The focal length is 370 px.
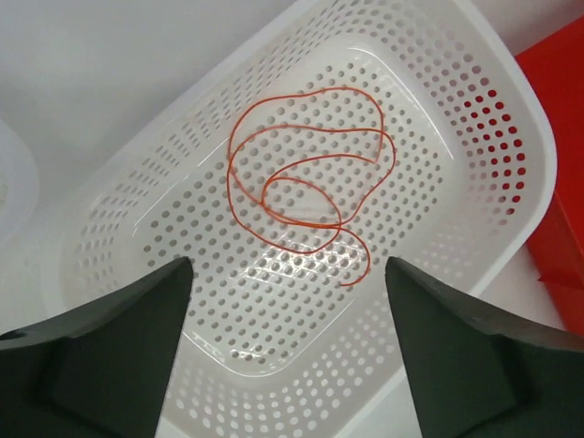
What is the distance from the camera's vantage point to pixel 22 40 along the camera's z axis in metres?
0.279

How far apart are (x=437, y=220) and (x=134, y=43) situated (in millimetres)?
307

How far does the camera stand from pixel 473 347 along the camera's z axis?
0.077 m

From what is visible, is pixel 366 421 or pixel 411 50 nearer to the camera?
pixel 411 50

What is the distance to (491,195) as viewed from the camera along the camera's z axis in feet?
1.062

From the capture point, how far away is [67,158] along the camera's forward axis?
287mm

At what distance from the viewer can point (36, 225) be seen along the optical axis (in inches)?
11.17

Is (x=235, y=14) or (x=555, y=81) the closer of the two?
(x=235, y=14)

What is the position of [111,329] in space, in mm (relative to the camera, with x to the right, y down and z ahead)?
(-41, 25, 83)

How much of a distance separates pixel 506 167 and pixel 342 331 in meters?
0.201

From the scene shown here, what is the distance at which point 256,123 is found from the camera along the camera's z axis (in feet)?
1.035

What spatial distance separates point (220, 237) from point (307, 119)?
0.422 feet

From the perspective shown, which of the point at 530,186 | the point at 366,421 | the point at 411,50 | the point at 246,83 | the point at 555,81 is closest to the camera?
the point at 246,83

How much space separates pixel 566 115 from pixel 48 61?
0.500 m

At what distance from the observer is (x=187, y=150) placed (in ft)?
0.930

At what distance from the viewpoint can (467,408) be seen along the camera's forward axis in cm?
8.0

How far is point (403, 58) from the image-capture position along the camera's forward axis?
1.080ft

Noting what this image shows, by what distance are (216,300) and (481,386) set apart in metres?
0.261

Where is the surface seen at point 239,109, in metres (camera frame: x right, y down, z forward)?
(-0.043, -0.090, 0.302)

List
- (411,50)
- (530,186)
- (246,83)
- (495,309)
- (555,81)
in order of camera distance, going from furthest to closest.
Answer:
(555,81)
(411,50)
(530,186)
(246,83)
(495,309)

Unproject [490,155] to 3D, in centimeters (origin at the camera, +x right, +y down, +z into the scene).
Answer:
(17.7, -5.7, 32.7)

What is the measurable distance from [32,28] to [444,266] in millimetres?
378

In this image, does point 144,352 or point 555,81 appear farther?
point 555,81
